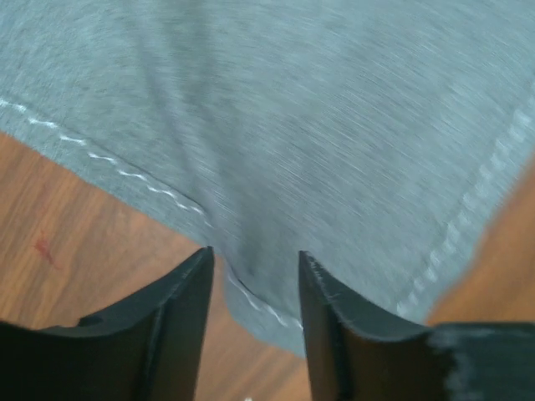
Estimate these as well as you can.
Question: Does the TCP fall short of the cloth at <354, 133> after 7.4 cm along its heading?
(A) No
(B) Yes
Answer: B

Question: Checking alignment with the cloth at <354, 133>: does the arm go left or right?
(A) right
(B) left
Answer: A

